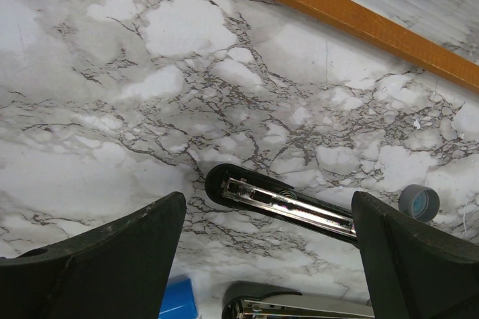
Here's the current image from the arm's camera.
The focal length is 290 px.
**What is the separation between the fingertips and the silver channel seen at [301, 215] (m)? Reply in plain English.**
0.063 m in a straight line.

